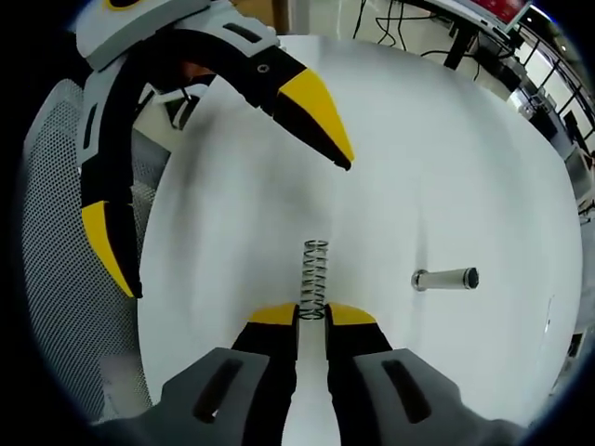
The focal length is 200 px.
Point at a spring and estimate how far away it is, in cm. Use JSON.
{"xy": [316, 269], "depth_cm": 12.5}
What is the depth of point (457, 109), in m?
0.182
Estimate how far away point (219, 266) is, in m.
0.129
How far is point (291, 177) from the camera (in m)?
0.148
